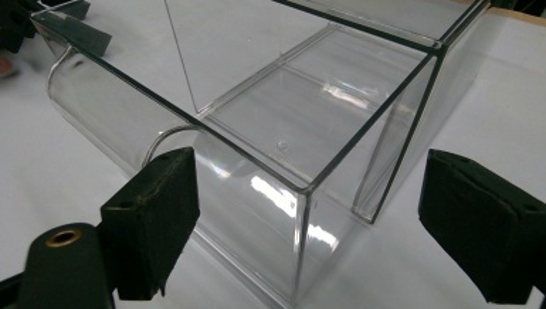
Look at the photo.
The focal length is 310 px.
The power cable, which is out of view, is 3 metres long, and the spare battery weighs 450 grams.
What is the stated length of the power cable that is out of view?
3 metres
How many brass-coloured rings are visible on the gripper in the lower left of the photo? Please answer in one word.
One
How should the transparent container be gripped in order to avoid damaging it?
Gently, without scratching or squeezing it hard.
What's the distance to the box seen at column 281, row 119 from the camera position, in centimeters? Return JSON.
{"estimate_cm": 23.8}
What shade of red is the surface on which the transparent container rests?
The surface is not red; it is white.
Which has the lower depth value, the spot at column 455, row 44 or the spot at column 315, row 166? Return JSON.
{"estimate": "spot at column 455, row 44"}
